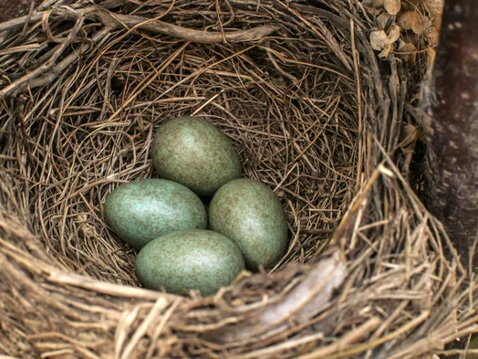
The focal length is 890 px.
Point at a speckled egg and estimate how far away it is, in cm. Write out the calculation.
Location: (189, 262)
Opposite edges: (136, 266), (244, 258)
Apparent size = √((244 − 136)² + (266 − 258)²) = 108 px
Physical size ≈ 3.0 cm
Depth = focal length × physical size ÷ apparent size = 890 × 3.0 ÷ 108 = 24.7 cm
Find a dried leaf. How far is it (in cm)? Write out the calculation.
Location: (308, 293)
Opposite edges: (263, 324), (345, 264)
Apparent size = √((345 − 263)² + (324 − 264)²) = 102 px
Physical size ≈ 2.4 cm
Depth = focal length × physical size ÷ apparent size = 890 × 2.4 ÷ 102 = 20.9 cm
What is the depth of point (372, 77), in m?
0.251
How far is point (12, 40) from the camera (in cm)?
25.9
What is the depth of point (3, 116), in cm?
25.2
